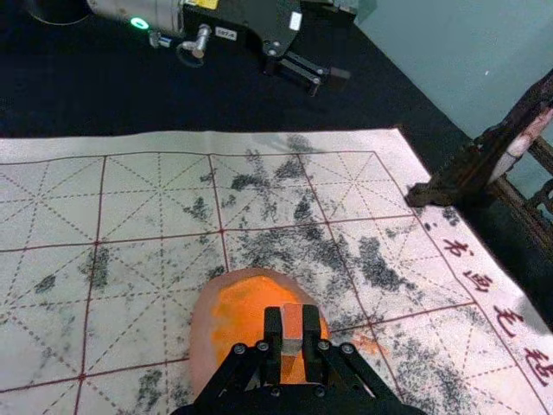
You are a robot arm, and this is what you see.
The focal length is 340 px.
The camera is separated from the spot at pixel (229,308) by 232mm.
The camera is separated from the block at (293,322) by 156mm.
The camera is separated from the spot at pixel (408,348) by 247mm.
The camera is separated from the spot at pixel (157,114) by 386mm.
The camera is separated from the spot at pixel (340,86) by 285mm.
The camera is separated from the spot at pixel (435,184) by 333mm.
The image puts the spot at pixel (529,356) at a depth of 254mm.
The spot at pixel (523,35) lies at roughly 383mm from the camera.
